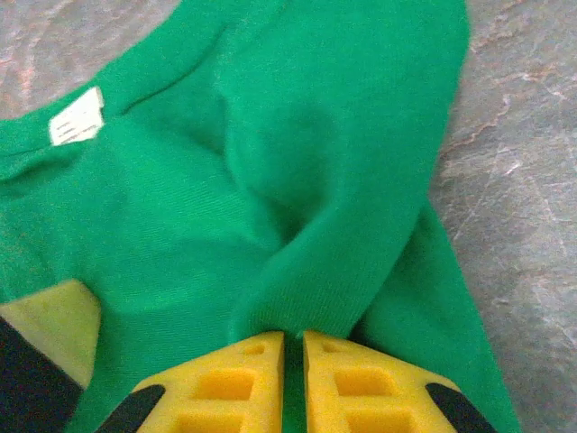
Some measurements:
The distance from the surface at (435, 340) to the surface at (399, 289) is 0.6 in.
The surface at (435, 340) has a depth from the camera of 3.3 in.
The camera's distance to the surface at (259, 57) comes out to 4.1 in.
